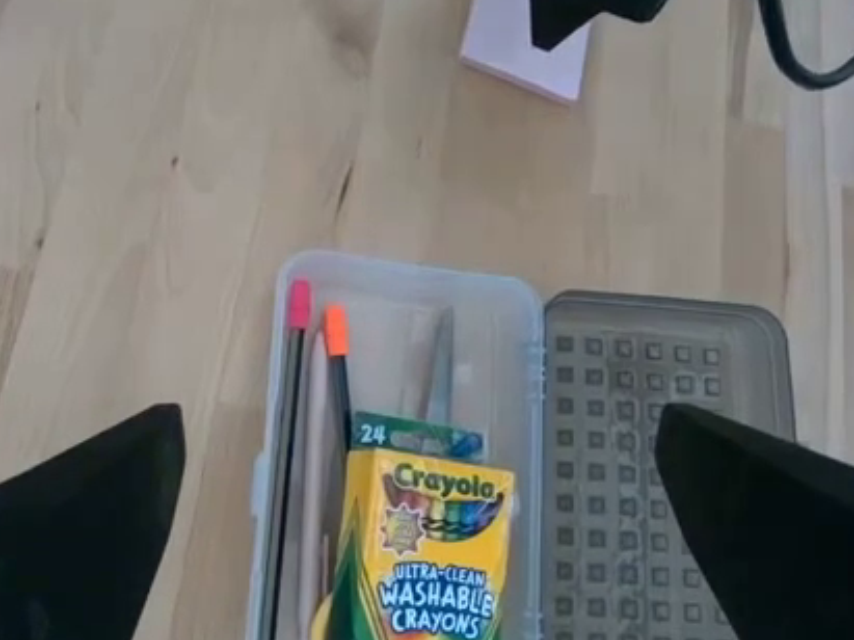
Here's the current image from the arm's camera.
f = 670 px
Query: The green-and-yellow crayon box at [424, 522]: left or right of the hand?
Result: right
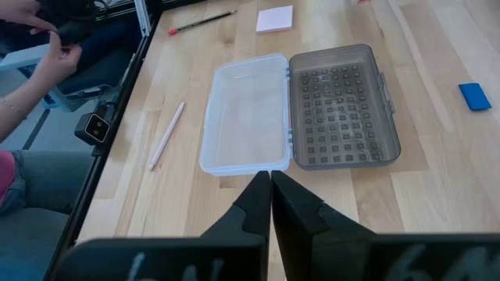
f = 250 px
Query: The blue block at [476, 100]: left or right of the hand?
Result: right
